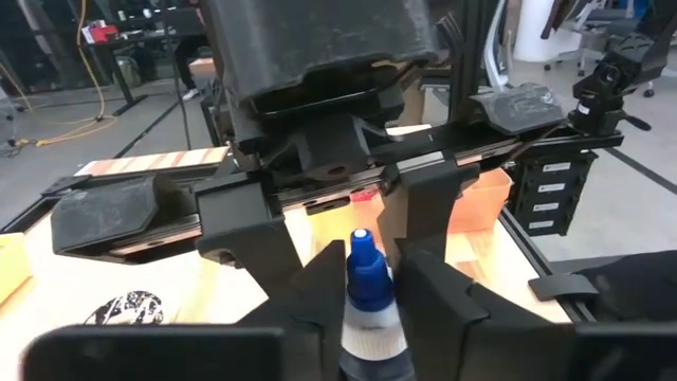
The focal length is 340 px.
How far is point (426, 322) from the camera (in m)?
0.075
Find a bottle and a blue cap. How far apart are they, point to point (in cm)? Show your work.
Bottle: pixel (374, 360), depth: about 10.1 cm
Blue cap: pixel (370, 282), depth: about 9.6 cm
Difference across the image: about 2.5 cm
Depth difference = 10.1 - 9.6 = 0.5 cm
Total distance = sqrt(difference across the image^2 + depth difference^2) = sqrt(2.5^2 + 0.5^2) = 2.5 cm
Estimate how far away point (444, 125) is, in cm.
13.8
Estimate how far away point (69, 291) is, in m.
0.426
